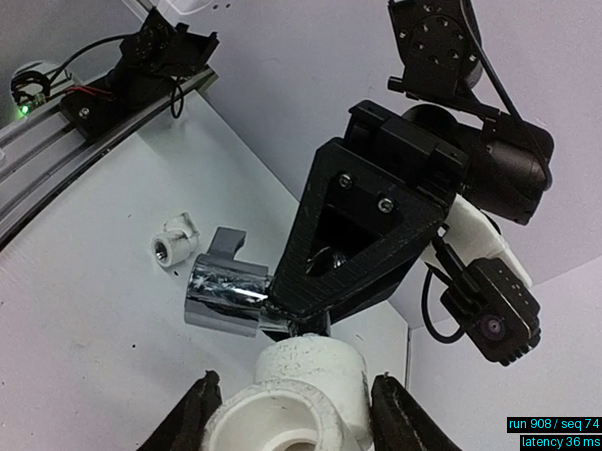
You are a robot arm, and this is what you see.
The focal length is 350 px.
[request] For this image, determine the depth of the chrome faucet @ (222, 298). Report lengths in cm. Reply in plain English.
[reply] I'd say 12.5 centimeters.
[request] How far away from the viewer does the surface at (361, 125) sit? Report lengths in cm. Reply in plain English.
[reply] Maybe 16.3 centimeters.
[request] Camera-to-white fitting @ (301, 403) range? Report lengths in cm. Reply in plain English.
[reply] Roughly 7.5 centimeters.
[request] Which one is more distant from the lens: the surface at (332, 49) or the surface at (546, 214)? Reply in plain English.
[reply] The farther one is the surface at (546, 214).
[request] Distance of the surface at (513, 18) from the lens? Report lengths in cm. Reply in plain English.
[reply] Roughly 39.5 centimeters.
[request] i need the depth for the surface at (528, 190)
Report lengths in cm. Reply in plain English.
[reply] The depth is 19.6 centimeters.
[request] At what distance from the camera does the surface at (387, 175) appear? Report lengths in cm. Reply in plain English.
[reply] The camera is 15.7 centimeters from the surface at (387, 175).
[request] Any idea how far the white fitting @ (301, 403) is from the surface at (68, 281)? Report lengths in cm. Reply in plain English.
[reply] Approximately 30.8 centimeters.
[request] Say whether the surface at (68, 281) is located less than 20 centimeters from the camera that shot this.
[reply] No.
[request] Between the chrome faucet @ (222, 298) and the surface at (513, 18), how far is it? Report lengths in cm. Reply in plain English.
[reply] approx 55.1 centimeters
